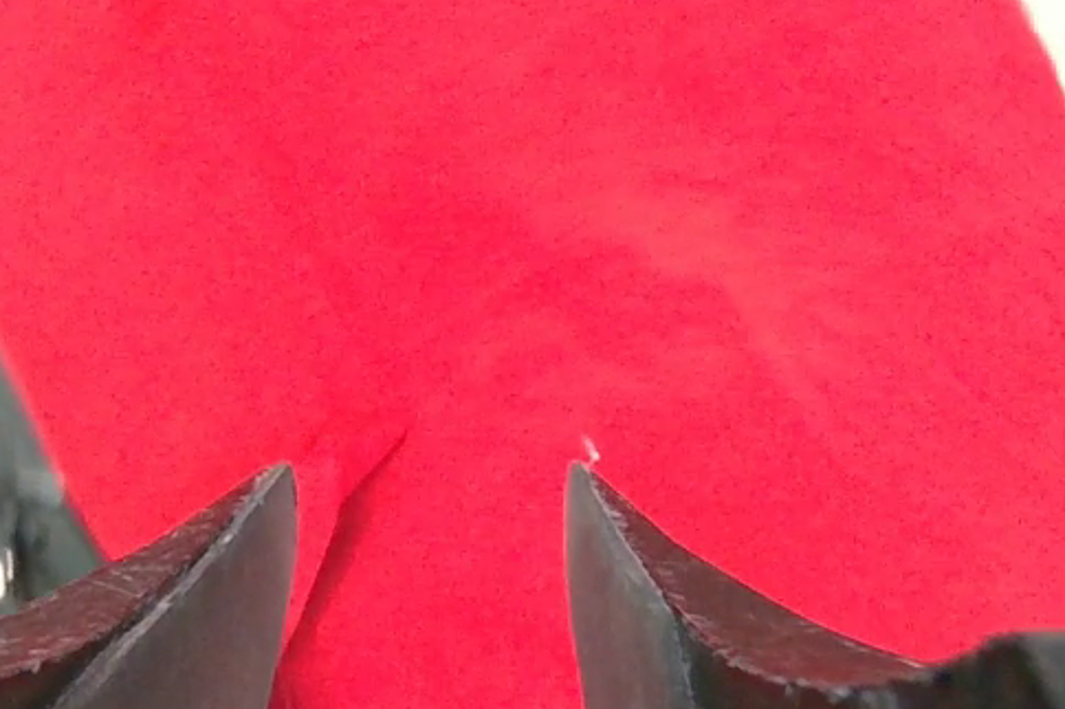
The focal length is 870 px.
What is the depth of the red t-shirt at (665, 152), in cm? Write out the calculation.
Real size ≈ 36.1 cm
Opposite edges: (41, 417), (1018, 4)
Size in the image = √((1018 − 41)² + (417 − 4)²) = 1061 px
Distance from the camera = focal length × real size ÷ size in the image = 870 × 36.1 ÷ 1061 = 29.6 cm
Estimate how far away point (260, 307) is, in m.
0.306
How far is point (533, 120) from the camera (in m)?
0.281
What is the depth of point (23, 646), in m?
0.074
